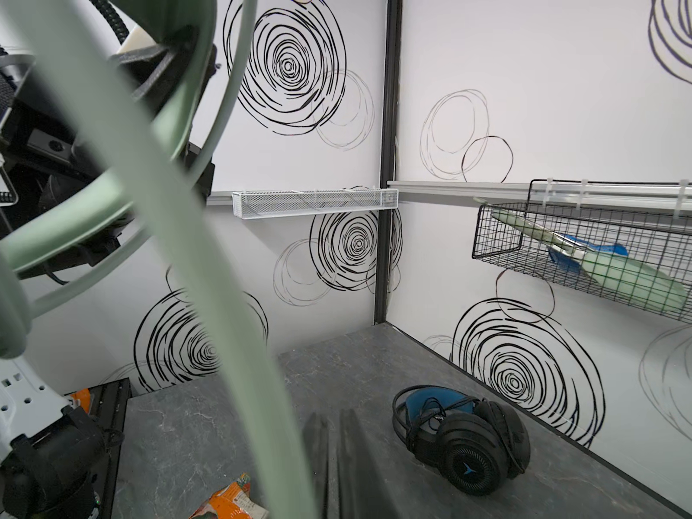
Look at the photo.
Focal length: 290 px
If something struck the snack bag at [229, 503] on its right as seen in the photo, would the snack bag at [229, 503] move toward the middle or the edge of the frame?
The edge

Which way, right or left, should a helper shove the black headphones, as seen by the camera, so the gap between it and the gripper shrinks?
Left

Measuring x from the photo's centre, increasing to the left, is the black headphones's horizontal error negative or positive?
Negative

